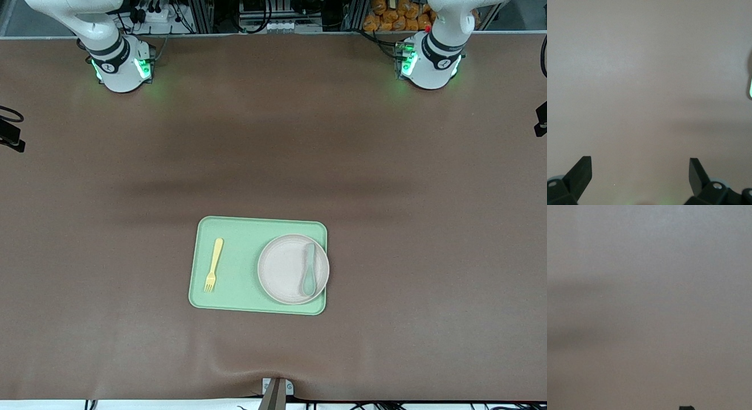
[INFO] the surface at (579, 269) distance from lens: 56 cm
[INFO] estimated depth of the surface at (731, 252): 58 cm
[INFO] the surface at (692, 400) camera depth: 65 cm
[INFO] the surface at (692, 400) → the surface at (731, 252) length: 33 cm
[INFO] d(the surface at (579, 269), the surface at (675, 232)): 20 cm
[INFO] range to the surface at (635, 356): 61 cm
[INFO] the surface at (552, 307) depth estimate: 57 cm
